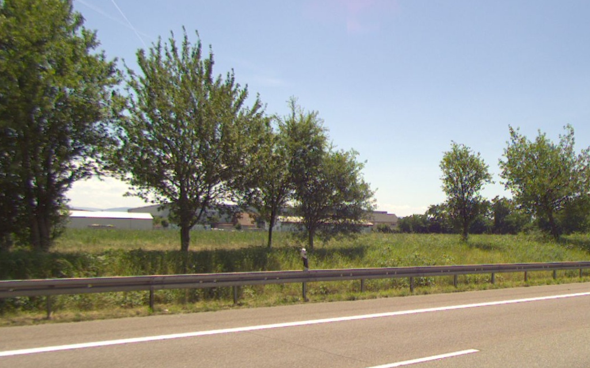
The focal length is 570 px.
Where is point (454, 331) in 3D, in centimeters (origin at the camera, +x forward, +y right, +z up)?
(902, 263, -233)

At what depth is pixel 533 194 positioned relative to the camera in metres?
31.6

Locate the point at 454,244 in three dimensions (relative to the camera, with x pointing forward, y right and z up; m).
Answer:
(24.61, 7.07, -2.54)

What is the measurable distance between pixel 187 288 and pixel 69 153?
21.0 ft

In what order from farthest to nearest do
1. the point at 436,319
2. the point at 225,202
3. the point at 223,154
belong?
the point at 225,202
the point at 223,154
the point at 436,319

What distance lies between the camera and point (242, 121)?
67.3 feet

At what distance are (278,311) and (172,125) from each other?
441 inches

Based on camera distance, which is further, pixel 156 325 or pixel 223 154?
pixel 223 154

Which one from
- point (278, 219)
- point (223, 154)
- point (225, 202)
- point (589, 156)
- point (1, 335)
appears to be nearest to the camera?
point (1, 335)

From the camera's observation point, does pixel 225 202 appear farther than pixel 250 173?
Yes

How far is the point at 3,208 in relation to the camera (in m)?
18.4

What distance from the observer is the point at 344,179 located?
22095 millimetres

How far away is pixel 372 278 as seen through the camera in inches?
729

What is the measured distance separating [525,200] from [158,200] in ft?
71.4

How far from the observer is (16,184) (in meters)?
17.8

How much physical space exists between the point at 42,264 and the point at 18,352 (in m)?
7.36

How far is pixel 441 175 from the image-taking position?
29062 millimetres

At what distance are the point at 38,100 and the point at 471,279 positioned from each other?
14865 millimetres

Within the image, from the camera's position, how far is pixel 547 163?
109 ft

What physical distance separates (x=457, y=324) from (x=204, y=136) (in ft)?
37.7

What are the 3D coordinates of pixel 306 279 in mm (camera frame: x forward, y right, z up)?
(14755, 317, -2373)

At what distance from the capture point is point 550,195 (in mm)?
33953

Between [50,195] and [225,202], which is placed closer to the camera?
[50,195]
